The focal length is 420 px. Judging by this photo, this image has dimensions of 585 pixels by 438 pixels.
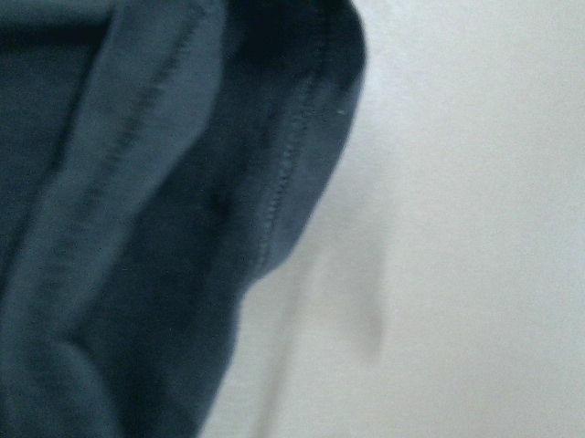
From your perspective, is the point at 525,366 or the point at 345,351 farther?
the point at 525,366

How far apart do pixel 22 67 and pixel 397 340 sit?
0.554 ft

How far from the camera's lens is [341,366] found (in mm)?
174

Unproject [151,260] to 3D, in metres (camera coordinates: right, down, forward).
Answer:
(-0.047, 0.014, 0.139)

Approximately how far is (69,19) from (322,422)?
0.17 m

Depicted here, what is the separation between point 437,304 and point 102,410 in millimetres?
140

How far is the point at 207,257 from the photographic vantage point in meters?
0.14

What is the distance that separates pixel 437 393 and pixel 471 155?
111mm

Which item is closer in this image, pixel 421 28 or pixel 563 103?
pixel 421 28

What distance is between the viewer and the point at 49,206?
0.13 meters

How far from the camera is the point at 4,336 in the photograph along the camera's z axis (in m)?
0.12

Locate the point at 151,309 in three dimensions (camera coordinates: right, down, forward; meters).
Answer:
(-0.046, 0.030, 0.138)

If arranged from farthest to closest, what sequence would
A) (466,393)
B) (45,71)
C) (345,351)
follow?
(466,393) → (345,351) → (45,71)

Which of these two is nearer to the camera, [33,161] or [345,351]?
[33,161]

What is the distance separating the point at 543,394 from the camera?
0.705 ft

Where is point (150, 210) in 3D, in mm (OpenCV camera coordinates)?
(-47, -2, 139)

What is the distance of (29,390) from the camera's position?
12.5 cm

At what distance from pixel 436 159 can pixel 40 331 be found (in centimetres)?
16.6

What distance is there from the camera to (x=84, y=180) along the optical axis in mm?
129

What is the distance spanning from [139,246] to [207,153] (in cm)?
3.8

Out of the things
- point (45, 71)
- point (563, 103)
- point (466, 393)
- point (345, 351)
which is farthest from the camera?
point (563, 103)

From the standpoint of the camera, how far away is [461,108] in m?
0.20

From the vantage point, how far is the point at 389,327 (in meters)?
0.18
